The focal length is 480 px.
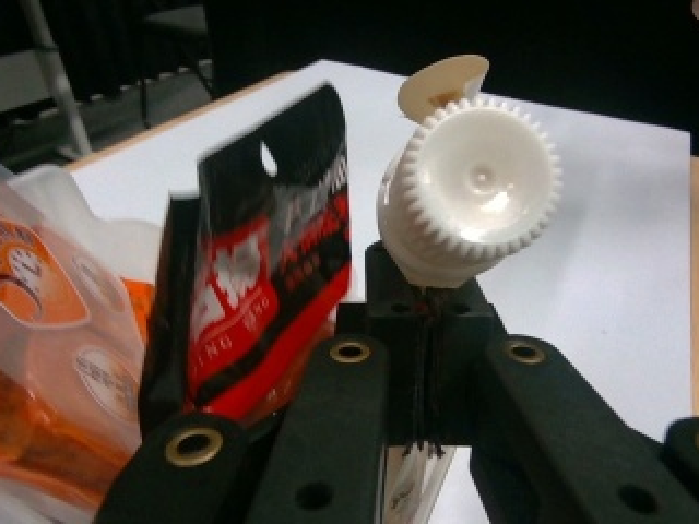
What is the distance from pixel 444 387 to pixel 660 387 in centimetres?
24.0

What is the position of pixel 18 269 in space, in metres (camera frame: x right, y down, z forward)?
(-0.119, 0.003, 0.173)

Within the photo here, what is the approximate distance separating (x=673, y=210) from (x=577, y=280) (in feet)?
0.515

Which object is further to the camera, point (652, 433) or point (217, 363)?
point (652, 433)

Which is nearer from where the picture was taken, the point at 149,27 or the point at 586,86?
the point at 586,86

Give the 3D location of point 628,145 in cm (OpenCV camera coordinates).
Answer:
(30.8, -12.9, 51.2)

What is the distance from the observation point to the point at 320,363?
0.072m

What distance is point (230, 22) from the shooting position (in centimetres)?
146.1

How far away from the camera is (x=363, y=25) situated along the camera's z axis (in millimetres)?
1330

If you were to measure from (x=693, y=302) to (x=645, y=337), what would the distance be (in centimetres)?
9.5

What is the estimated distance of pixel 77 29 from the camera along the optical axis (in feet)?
6.746

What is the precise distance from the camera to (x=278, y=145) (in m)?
0.127

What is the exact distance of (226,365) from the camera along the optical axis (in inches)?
4.75

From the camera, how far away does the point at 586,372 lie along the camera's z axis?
0.867 ft

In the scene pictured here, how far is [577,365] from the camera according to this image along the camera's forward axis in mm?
268

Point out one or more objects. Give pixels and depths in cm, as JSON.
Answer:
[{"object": "smaller black-and-red packet", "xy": [267, 271], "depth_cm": 13.2}]

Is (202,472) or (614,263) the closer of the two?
(202,472)

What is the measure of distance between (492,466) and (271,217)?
8.3cm
